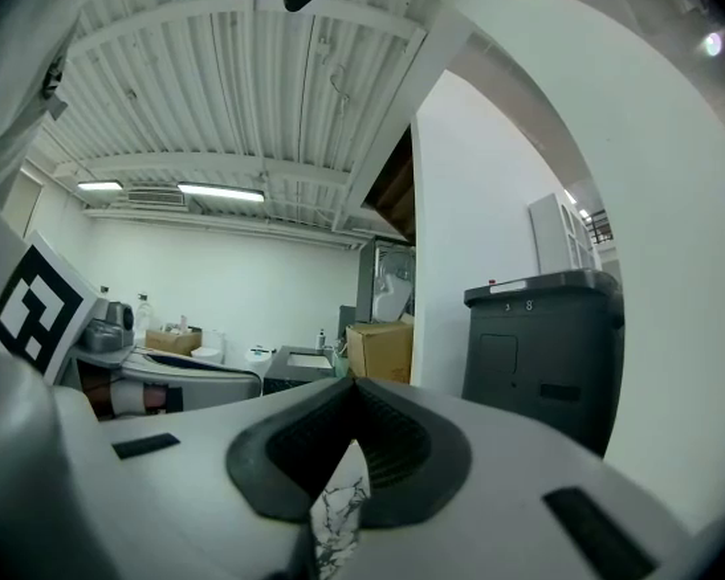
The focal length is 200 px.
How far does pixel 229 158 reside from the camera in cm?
182.9

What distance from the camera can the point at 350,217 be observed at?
3.002m

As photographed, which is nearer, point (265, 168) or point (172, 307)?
point (265, 168)

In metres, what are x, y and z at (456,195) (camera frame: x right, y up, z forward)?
(0.575, 0.568, 1.082)

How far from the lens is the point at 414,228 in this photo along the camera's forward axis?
2.529 m

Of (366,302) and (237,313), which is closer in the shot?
(366,302)

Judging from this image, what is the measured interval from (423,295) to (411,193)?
65.39 inches

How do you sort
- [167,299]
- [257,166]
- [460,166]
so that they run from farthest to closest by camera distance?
[167,299] → [257,166] → [460,166]

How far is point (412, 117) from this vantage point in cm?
118.1

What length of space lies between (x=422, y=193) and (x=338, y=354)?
41.93 inches

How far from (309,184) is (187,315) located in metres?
3.009

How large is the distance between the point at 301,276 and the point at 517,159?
136.11 inches

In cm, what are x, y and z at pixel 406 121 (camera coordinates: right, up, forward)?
(34.6, 128.1, 122.5)

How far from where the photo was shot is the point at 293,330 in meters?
3.289

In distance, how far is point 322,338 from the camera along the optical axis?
1.877 meters

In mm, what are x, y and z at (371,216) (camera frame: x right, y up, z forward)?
(138, 1057, 2765)

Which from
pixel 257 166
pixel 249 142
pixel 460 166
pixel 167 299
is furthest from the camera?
pixel 167 299

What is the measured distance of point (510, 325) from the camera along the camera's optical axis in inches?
22.47

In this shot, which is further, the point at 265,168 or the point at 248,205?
the point at 248,205

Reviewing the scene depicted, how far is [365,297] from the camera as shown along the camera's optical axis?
6.509 ft

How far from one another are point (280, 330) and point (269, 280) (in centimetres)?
89.4

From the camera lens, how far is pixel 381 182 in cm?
229.0

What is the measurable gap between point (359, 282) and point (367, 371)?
133.3cm
